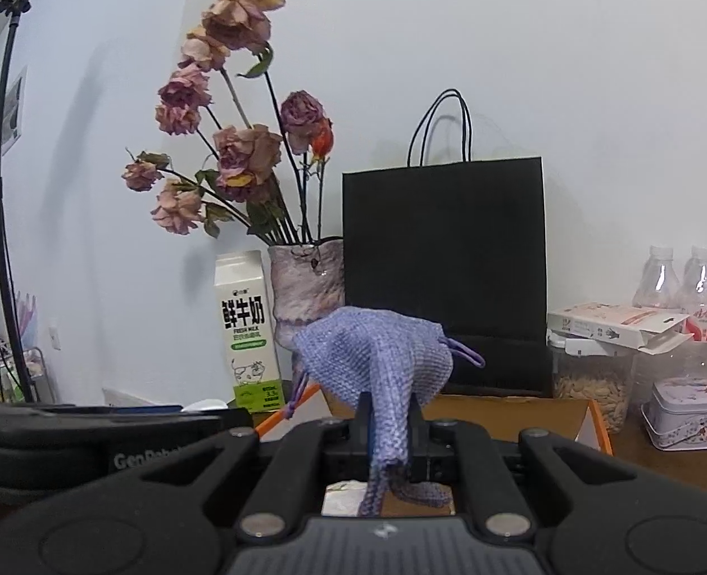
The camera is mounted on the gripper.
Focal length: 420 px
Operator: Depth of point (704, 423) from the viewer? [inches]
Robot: I'd estimate 13.1 in.
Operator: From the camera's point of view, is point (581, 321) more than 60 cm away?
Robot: nope
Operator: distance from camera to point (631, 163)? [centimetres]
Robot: About 44.7 cm.
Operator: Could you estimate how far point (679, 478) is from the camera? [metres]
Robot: 0.304 m.
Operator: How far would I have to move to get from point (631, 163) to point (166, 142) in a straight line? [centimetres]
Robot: Roughly 88.9 cm.
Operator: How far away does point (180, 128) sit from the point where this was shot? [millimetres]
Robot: Around 551 mm.
